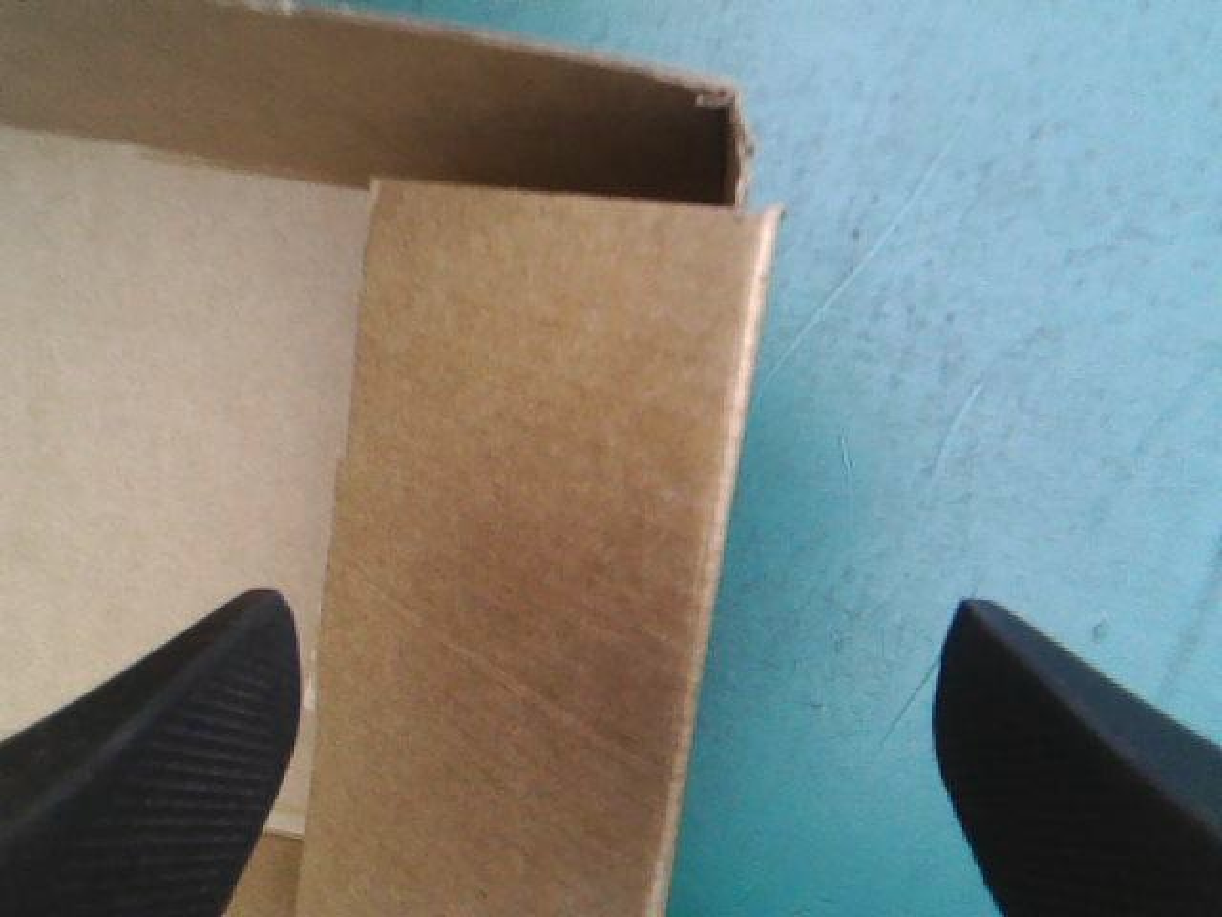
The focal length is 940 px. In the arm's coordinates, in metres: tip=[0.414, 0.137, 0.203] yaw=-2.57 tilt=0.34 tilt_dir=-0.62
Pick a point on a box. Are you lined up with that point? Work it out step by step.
Box: at (325, 381)
Spot straight below the gripper: (673, 513)
Error right in the picture ≈ -0.095 m
Error up in the picture ≈ 0.033 m
Picture right, in the arm's axes = (cos(yaw), sin(yaw)) = (cos(-2.57), sin(-2.57)) = (-0.841, -0.541)
Picture up, in the arm's axes = (-sin(yaw), cos(yaw)) = (0.541, -0.841)
Move = error right * picture right + error up * picture up = -0.095 * (-0.841, -0.541) + 0.033 * (0.541, -0.841) = (0.098, 0.024) m
New position = tip + move = (0.414, 0.137) + (0.098, 0.024) = (0.512, 0.161) m
Distance to move = sqrt(0.098^2 + 0.024^2) = 0.101 m
Lined up (within 0.02 m)? 0.101 >= 0.02, so no
